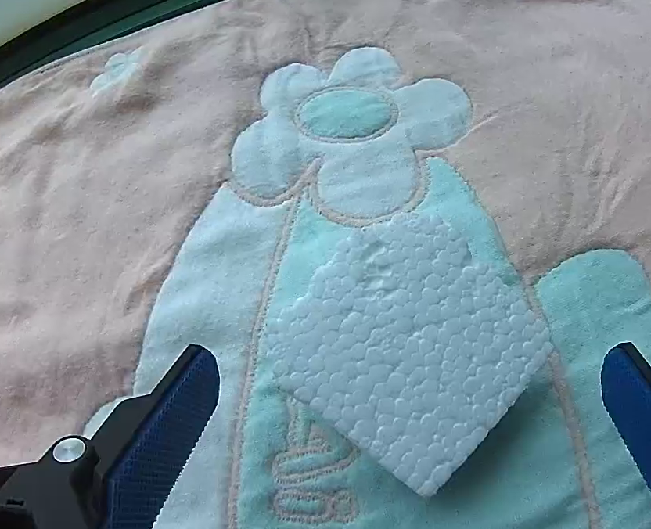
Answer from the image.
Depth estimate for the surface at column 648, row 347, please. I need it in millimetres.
Roughly 129 millimetres
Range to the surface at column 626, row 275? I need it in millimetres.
Roughly 141 millimetres
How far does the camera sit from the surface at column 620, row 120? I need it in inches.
Roughly 7 inches
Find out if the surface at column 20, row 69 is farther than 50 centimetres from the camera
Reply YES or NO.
NO
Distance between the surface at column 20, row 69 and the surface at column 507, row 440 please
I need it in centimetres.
Roughly 35 centimetres
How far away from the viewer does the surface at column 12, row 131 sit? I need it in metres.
Roughly 0.23 metres
